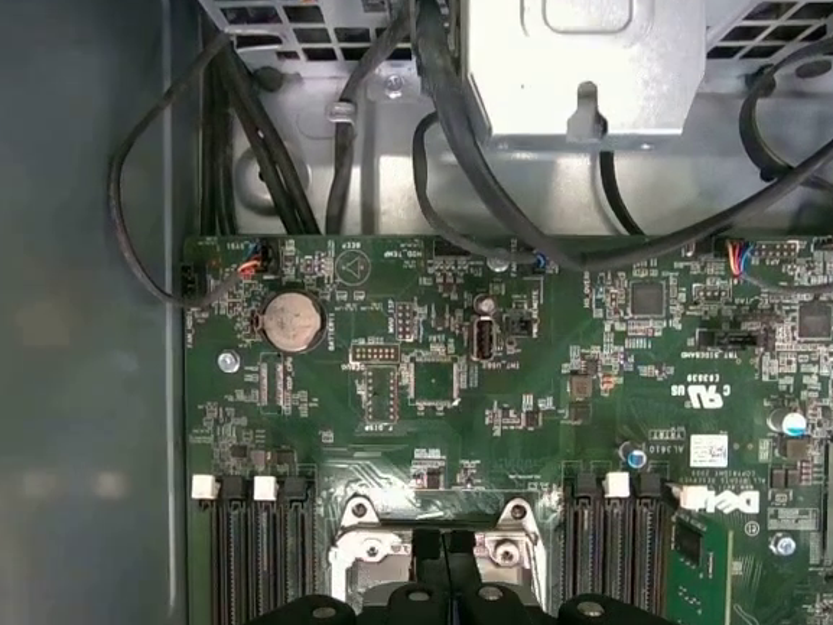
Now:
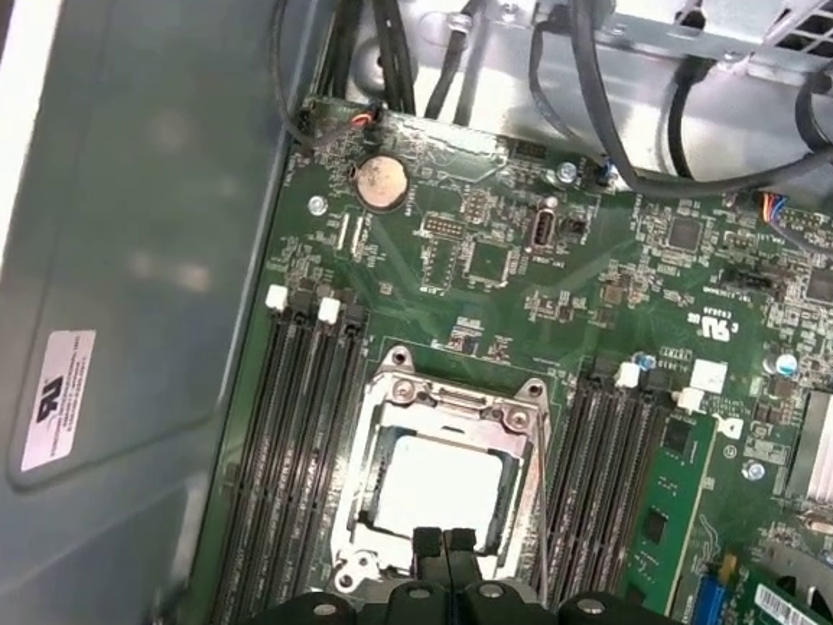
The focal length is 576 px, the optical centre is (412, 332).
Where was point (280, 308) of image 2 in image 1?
[210, 496]
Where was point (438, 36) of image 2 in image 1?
[321, 131]
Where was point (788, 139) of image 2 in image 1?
[740, 158]
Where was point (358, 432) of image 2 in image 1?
hidden
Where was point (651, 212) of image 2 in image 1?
[604, 283]
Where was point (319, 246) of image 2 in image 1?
[242, 406]
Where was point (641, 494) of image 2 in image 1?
[663, 602]
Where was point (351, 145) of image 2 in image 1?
[250, 285]
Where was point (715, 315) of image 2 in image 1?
[701, 381]
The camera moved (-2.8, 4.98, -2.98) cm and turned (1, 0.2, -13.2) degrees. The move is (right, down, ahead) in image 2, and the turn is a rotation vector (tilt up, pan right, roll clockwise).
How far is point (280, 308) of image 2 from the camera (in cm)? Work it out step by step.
Match in image 1: (210, 496)
Lens distortion: small
Corrected for the turn = (210, 496) rotated by (-1, -0.2, 13.2) degrees = (173, 456)
Parallax in y = 456 - 308 = 148 px
Pixels from centre = 456 - 332 = 124 px
Depth = (focal length · move down - pixels from centre · move ahead) / parallax = (576 · 4.98 - 124 · (-2.98)) / 148 = (2868.48 - (-369.52)) / 148 = 3238 / 148 = 21.9 cm
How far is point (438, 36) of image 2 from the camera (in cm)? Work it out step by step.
Match in image 1: (321, 131)
Lens distortion: small
Corrected for the turn = (321, 131) rotated by (-1, -0.2, 13.2) degrees = (366, 126)
Parallax in y = 126 - 36 = 90 px
Pixels from centre = 126 - 332 = -206 px
Depth = (focal length · move down - pixels from centre · move ahead) / parallax = (576 · 4.98 - (-206) · (-2.98)) / 90 = (2868.48 - 613.88) / 90 = 2254.6 / 90 = 25.1 cm
